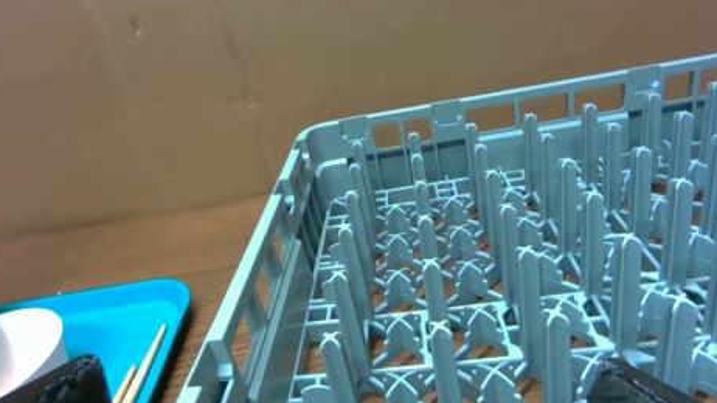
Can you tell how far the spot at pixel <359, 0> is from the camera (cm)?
It's about 53.4 cm away.
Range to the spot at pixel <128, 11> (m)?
I'd say 0.540 m.
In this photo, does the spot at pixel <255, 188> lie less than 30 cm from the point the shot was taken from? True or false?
false
